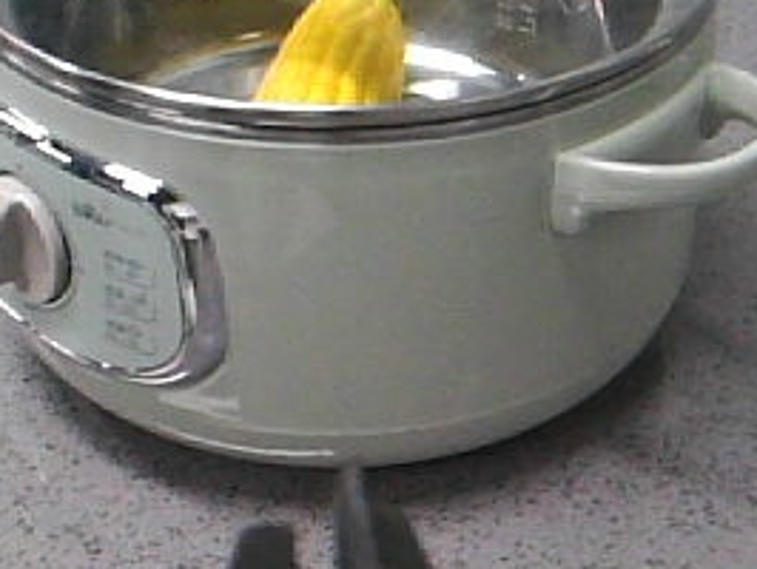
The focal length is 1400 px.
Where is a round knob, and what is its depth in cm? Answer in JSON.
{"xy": [15, 246], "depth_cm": 40.4}
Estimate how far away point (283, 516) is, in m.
0.427
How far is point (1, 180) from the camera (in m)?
0.400
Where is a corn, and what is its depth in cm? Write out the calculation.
Pixel: (345, 46)
Endpoints: (283, 41), (405, 41)
Apparent size = 405 - 283 = 122 px
Physical size: about 4.2 cm
Distance = focal length * physical size / apparent size = 1400 * 4.2 / 122 = 48.2 cm
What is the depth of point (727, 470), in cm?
44.1
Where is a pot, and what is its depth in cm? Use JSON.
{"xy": [402, 277], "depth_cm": 37.2}
